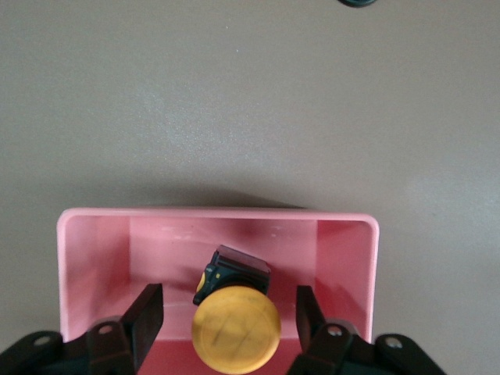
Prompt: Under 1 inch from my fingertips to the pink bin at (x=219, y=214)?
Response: no

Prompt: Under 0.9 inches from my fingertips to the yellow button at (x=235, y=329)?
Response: no

